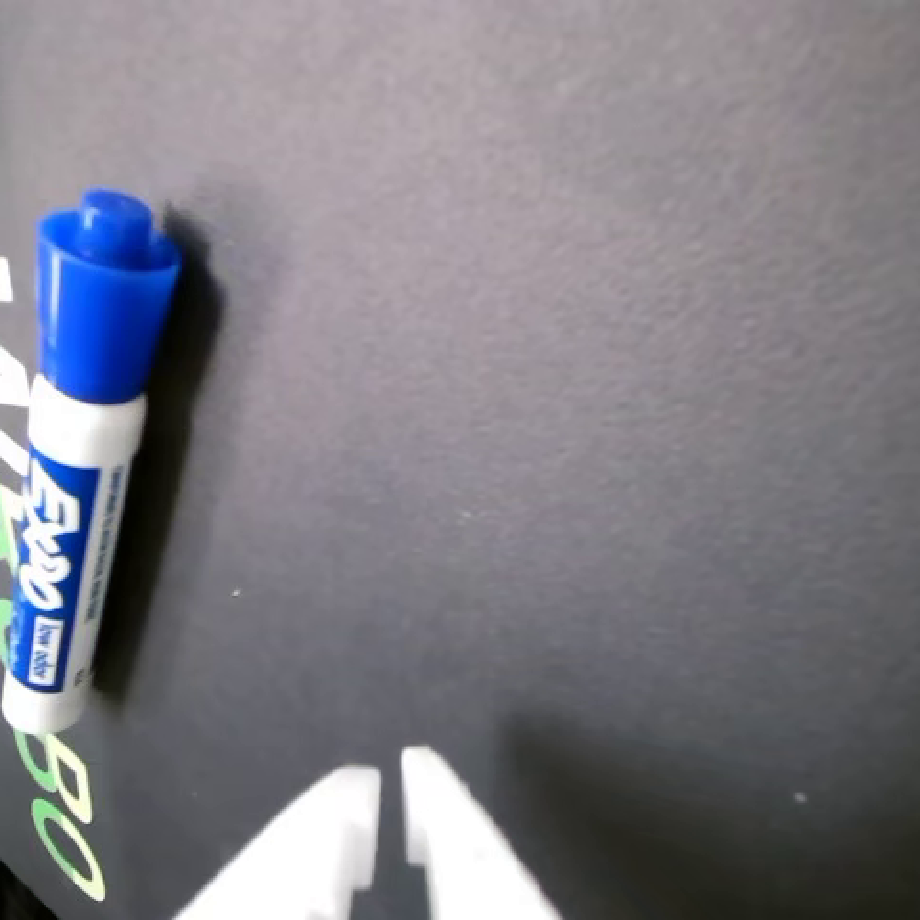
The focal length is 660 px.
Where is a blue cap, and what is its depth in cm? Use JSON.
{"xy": [108, 269], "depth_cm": 8.7}
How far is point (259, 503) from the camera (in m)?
0.109
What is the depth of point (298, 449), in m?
0.100
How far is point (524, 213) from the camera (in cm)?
6.9
